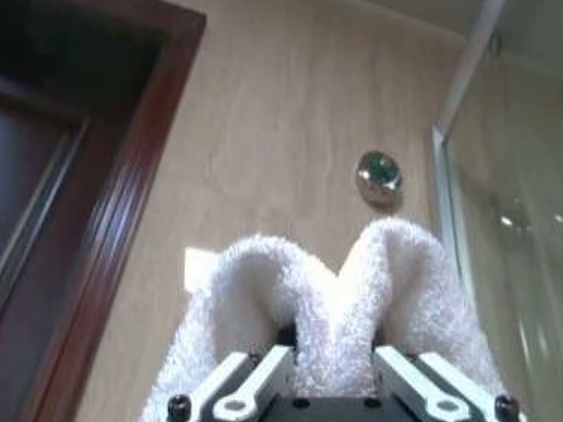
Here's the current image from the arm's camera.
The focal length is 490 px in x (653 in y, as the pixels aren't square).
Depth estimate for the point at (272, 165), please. 91.7 centimetres
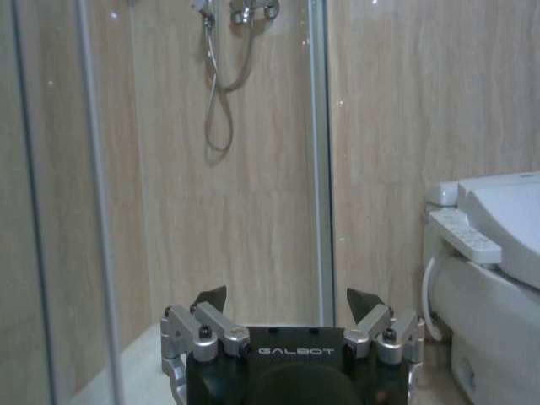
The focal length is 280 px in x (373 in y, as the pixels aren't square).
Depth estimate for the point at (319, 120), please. 77.1 centimetres
